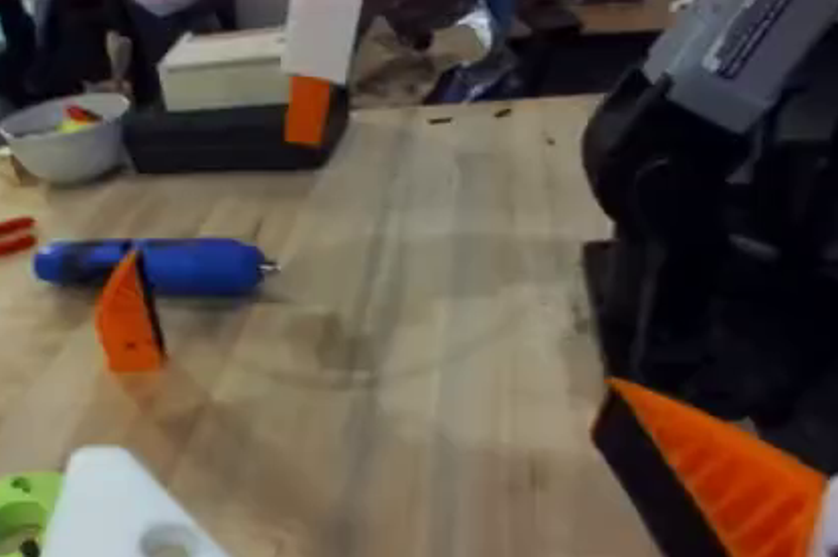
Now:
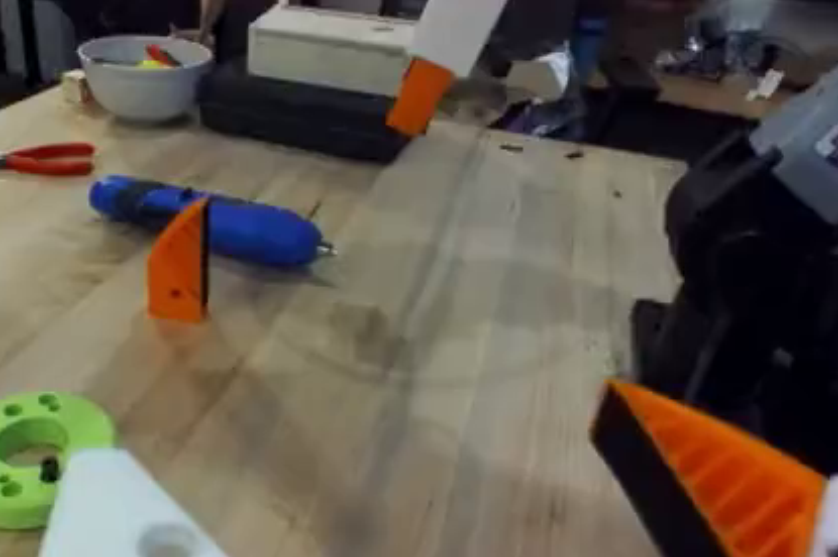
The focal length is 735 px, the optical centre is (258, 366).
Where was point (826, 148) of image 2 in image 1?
[713, 63]
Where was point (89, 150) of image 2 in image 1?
[29, 222]
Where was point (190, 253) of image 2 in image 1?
[135, 303]
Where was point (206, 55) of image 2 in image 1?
[125, 103]
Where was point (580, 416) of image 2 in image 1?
[547, 374]
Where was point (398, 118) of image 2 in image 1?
[292, 132]
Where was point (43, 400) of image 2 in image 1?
[16, 484]
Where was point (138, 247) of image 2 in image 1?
[90, 307]
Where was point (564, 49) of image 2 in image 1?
[480, 7]
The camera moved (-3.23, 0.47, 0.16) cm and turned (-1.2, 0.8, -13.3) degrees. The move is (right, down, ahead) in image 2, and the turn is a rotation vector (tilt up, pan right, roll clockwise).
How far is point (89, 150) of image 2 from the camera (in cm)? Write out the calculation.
In image 1: (29, 222)
Lens distortion: small
Without the rotation = (29, 222) rotated by (1.2, -0.8, 13.3) degrees = (58, 155)
Shift in x = 58 - 89 = -31 px
Pixels from centre = 58 - 258 = -200 px
Depth = (focal length · move right - pixels from centre · move ahead) / shift = (735 · (-3.23) - (-200) · 0.16) / (-31) = (-2374.05 - (-32)) / (-31) = -2342.05 / (-31) = 75.6 cm
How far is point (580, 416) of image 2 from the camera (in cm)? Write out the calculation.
In image 1: (547, 374)
Lens distortion: small
Without the rotation = (547, 374) rotated by (1.2, -0.8, 13.3) degrees = (527, 423)
Shift in x = 527 - 580 = -53 px
Pixels from centre = 527 - 258 = 269 px
Depth = (focal length · move right - pixels from centre · move ahead) / shift = (735 · (-3.23) - 269 · 0.16) / (-53) = (-2374.05 - 43.04) / (-53) = -2417.09 / (-53) = 45.6 cm
